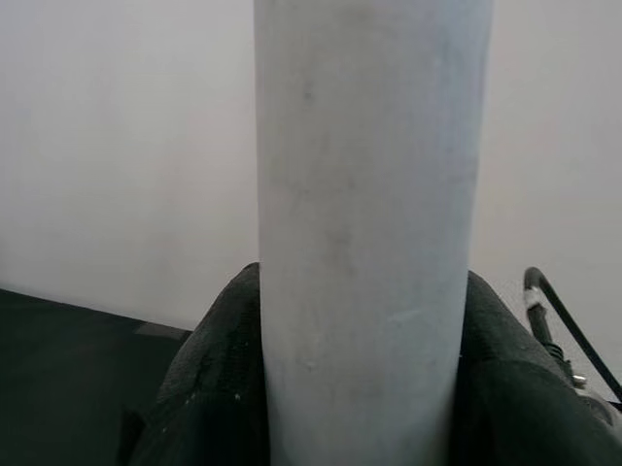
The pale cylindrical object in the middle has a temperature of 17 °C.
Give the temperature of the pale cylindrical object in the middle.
The pale cylindrical object's temperature is 17 °C.
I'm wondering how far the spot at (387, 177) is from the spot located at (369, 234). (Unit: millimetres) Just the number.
8
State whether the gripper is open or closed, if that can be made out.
It isn't clear whether the gripper is open or closed, because a large pale object blocks the middle of the view.
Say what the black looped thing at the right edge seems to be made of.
It looks like a cable with a rubber or plastic covering.
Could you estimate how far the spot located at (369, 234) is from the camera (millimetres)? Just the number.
55
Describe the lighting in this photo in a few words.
Dim, with dark lower areas.
